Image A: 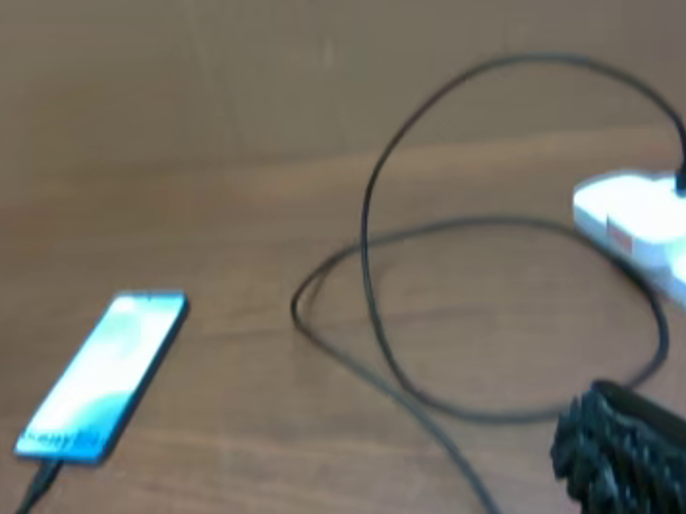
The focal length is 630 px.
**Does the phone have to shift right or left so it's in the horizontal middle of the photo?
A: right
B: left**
A

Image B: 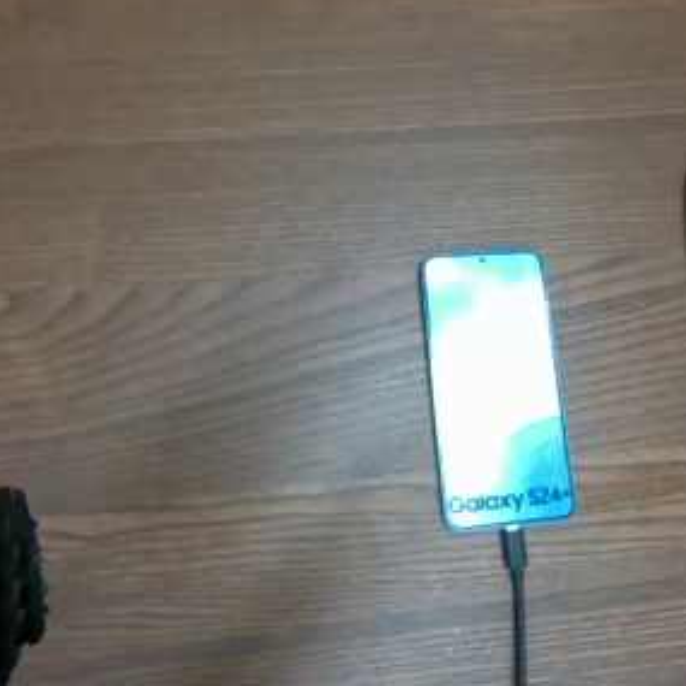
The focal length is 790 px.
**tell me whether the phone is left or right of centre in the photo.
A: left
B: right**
B

